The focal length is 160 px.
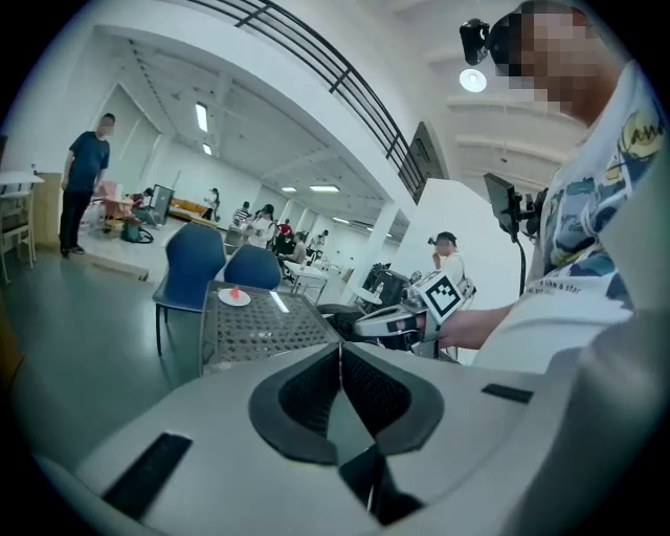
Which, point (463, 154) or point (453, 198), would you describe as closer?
point (453, 198)

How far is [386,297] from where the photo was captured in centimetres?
287.5

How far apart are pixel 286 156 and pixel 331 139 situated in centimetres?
212.7

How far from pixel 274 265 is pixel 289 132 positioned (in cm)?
264.6

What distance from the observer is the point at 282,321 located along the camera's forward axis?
71.8cm

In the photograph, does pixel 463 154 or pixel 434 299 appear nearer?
pixel 434 299

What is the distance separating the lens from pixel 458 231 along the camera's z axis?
286.1 centimetres

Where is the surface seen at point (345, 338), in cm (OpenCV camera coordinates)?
(7.6, 51.1, 106.0)

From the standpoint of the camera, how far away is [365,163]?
7.137 ft

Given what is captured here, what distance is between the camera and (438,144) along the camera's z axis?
3446mm

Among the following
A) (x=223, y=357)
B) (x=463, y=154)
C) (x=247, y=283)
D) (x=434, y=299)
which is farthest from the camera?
(x=463, y=154)

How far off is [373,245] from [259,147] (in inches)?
144.67

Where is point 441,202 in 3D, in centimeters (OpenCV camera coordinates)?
(252.0, -152.9, 320.6)

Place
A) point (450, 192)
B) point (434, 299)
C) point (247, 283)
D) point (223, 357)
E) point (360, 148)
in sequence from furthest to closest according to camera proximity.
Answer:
point (450, 192)
point (360, 148)
point (247, 283)
point (223, 357)
point (434, 299)

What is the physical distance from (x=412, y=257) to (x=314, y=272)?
2.330m

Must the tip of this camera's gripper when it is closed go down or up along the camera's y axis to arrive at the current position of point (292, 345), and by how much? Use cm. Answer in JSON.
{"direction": "down", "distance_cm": 26.8}

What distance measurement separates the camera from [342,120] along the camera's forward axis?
5.420 ft

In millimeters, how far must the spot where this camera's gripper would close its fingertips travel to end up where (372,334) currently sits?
184

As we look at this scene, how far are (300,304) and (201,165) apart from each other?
6.553 meters

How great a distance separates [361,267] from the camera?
3176mm

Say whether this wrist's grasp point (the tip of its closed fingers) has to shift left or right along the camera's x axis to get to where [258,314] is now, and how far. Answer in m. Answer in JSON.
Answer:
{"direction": "left", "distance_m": 0.370}

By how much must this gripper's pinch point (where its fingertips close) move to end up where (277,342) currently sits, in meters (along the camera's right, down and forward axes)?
(-0.234, 0.248, 0.459)

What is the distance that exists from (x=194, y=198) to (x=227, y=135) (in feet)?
9.485

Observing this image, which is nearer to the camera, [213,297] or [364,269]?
[213,297]

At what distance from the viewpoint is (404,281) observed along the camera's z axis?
2822 mm

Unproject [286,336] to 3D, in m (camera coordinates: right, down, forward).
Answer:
(-0.209, 0.300, 0.628)

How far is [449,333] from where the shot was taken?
0.247 metres
